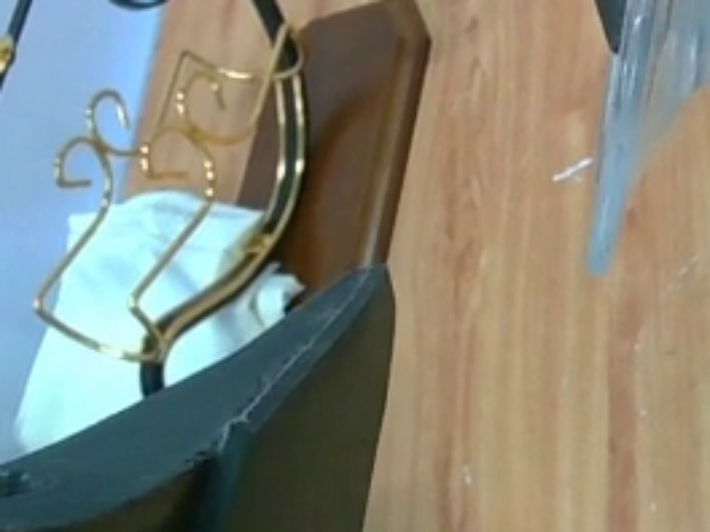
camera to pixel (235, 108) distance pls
757 millimeters

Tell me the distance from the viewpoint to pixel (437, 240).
568 millimeters

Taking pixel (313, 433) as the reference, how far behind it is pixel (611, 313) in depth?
362 millimeters

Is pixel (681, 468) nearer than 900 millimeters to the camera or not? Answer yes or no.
Yes

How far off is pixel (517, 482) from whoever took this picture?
481 millimeters

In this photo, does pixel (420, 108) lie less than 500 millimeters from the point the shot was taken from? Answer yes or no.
No

